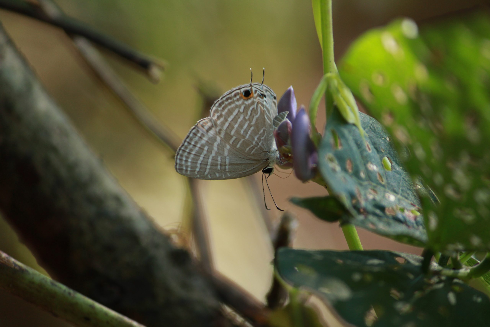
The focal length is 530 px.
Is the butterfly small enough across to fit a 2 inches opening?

yes

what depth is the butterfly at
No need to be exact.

It's about 5 inches away.

